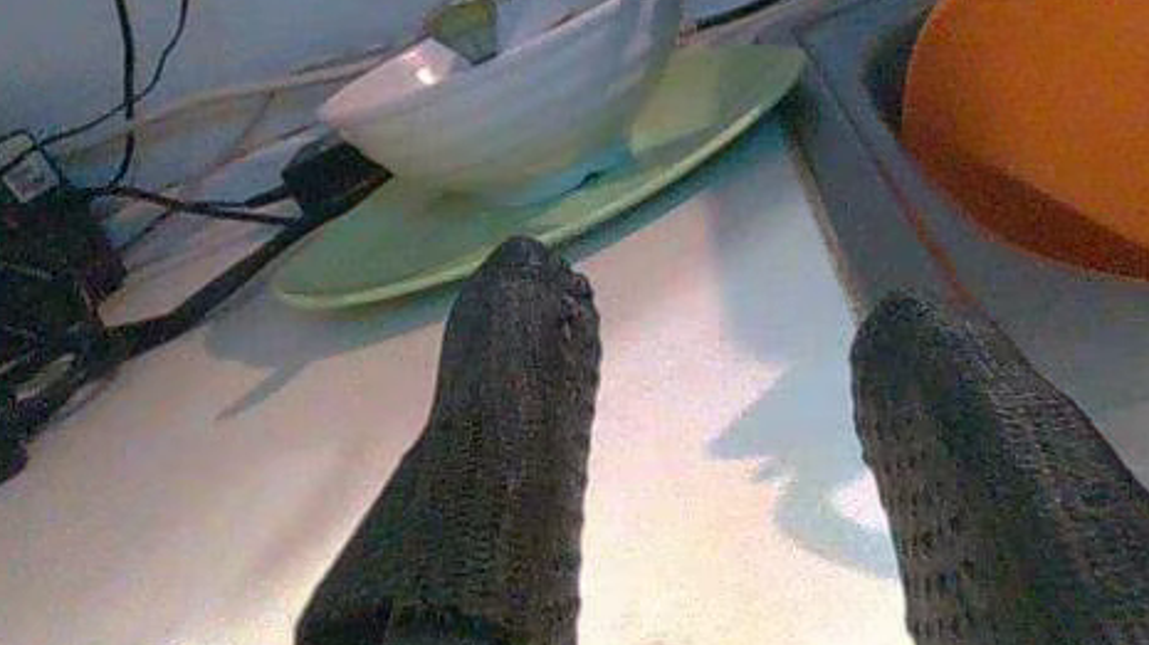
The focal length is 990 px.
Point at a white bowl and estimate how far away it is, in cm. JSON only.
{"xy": [517, 127], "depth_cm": 34.5}
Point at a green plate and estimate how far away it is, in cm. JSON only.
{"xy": [411, 238], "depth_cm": 40.3}
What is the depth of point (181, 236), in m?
0.586
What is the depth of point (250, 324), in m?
0.417
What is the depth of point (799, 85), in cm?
39.6
